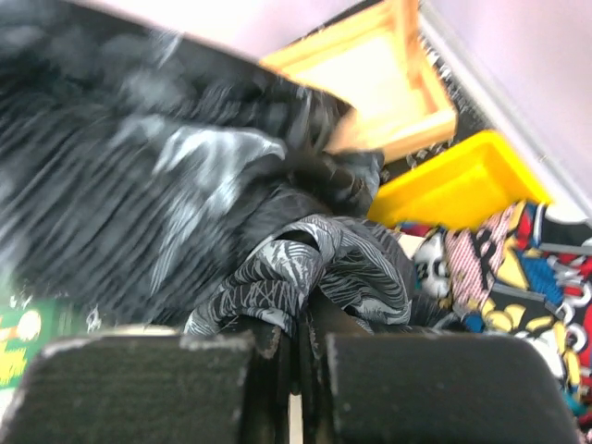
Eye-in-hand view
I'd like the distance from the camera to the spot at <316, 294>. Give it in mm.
about 107 millimeters
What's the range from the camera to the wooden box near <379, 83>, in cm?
about 57.0 centimeters
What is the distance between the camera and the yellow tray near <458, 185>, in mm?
about 485 millimeters
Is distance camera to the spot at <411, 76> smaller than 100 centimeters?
yep
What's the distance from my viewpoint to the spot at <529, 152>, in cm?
about 48.3 centimeters
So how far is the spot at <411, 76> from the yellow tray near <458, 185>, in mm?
about 175 millimeters
